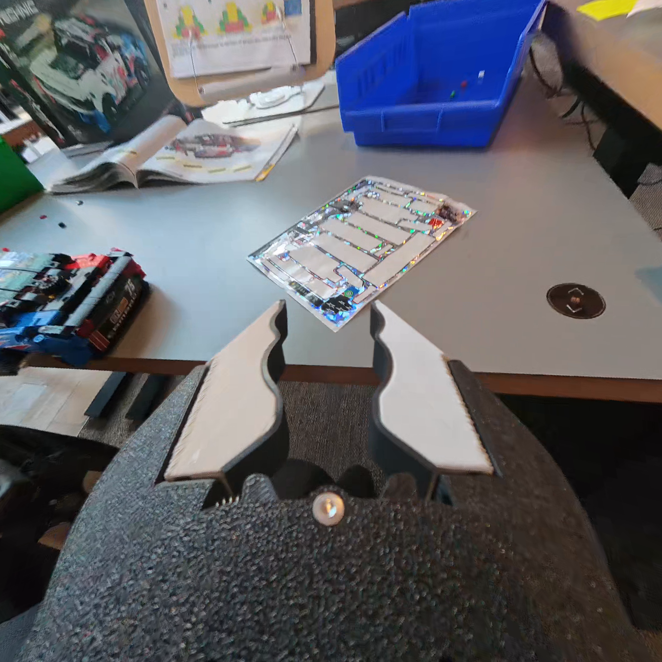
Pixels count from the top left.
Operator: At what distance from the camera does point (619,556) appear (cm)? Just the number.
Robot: 42.1
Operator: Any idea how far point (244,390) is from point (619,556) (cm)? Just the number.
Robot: 65.9
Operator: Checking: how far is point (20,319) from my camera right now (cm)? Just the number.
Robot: 24.4
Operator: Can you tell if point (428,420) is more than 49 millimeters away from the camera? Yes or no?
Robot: yes
